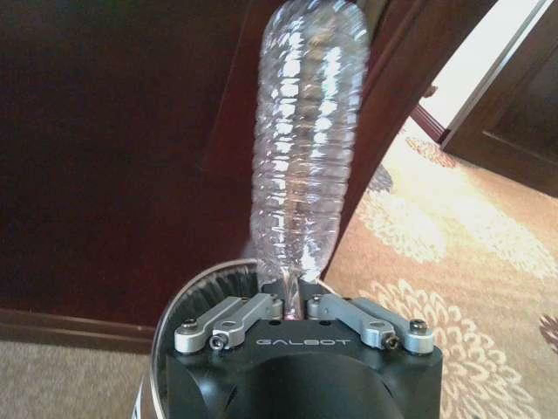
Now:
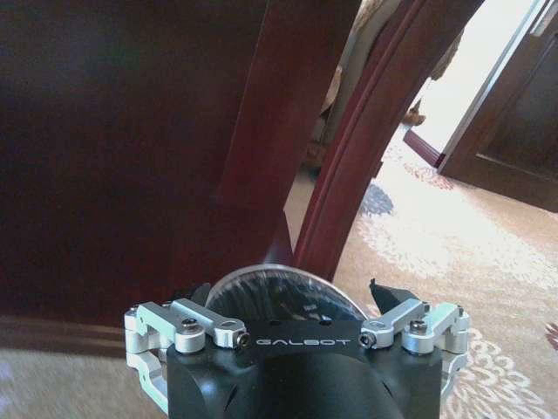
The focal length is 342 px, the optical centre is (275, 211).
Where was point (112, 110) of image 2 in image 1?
[82, 59]
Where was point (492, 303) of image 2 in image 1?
[488, 292]
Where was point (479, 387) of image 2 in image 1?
[470, 383]
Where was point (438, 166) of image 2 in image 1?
[441, 142]
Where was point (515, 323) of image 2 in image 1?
[510, 314]
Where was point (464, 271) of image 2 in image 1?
[461, 257]
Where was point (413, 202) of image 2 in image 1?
[414, 180]
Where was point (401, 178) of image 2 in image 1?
[403, 153]
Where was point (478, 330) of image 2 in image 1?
[472, 321]
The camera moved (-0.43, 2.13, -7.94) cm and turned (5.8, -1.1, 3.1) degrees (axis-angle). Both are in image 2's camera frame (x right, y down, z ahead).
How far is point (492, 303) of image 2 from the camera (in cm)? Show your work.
Same point in image 1: (488, 292)
Lens distortion: small
Without the rotation = (488, 292) rotated by (-5.8, 1.1, -3.1) degrees = (509, 318)
Shift in x = 509 - 492 = 17 px
Pixels from centre = 509 - 275 = 234 px
Depth = (focal length * move right - pixels from centre * move ahead) / shift = (342 * (-0.43) - 234 * (-7.94)) / 17 = (-147.06 - (-1857.96)) / 17 = 1710.9 / 17 = 100.6 cm
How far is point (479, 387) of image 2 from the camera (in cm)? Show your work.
Same point in image 1: (470, 383)
Lens distortion: small
Without the rotation = (470, 383) rotated by (-5.8, 1.1, -3.1) degrees = (501, 419)
Shift in y = 419 - 387 = 32 px
Pixels from centre = 419 - 211 = 208 px
Depth = (focal length * move down - pixels from centre * move ahead) / shift = (342 * 2.13 - 208 * (-7.94)) / 32 = (728.46 - (-1651.52)) / 32 = 2379.98 / 32 = 74.4 cm
